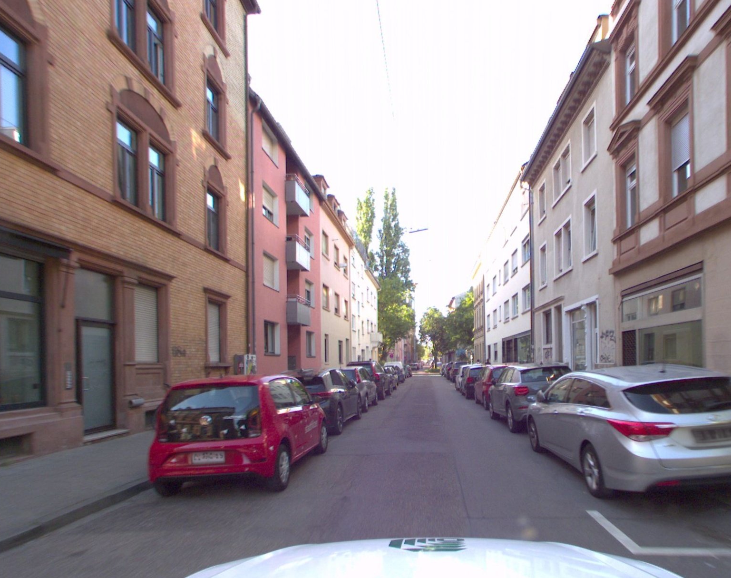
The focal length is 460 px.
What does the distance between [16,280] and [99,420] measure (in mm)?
2937

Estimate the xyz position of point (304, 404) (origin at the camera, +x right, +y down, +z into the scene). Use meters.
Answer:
(-0.93, 1.78, 7.14)

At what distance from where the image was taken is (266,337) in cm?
2081

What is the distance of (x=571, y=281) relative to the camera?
56.6ft

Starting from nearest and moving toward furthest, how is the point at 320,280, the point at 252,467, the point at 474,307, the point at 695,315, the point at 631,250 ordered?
the point at 252,467
the point at 695,315
the point at 631,250
the point at 320,280
the point at 474,307

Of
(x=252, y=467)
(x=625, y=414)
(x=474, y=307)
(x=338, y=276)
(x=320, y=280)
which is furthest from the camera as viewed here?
(x=474, y=307)

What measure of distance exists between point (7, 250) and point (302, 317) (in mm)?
14315

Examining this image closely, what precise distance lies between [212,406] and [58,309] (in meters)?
4.65

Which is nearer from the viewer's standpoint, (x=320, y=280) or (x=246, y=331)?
(x=246, y=331)

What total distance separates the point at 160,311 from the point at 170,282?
2.54 feet

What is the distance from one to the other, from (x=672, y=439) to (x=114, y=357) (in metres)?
10.2

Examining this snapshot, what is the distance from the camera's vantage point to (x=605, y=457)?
452 centimetres

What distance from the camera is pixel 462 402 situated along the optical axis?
684 inches

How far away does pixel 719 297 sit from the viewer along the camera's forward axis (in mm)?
8133

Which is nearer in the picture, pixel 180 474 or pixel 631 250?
pixel 180 474

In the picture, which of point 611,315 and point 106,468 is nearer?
point 106,468

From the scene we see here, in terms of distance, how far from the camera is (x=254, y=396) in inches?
227

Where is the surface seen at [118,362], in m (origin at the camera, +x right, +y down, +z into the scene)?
(-5.11, 1.59, 10.24)

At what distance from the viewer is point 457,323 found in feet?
198

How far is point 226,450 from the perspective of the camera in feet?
17.8

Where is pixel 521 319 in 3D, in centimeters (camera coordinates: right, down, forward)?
(931, 181, 2656)

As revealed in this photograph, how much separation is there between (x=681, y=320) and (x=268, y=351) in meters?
15.0

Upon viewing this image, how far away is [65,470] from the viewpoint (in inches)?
262
